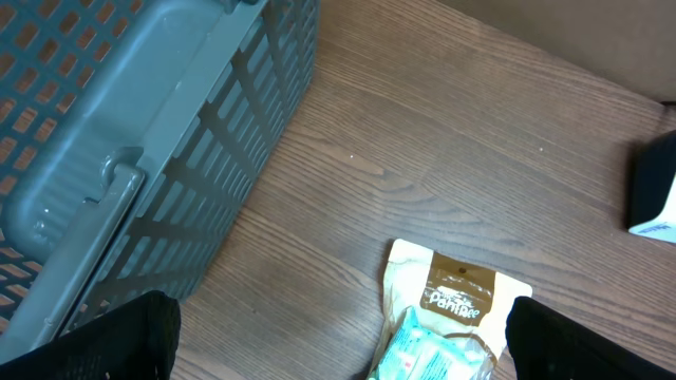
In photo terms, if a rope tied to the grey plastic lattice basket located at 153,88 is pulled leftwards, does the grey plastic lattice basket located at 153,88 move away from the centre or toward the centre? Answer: away from the centre
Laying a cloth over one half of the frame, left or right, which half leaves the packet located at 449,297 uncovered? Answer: left
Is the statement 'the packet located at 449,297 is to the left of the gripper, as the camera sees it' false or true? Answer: false
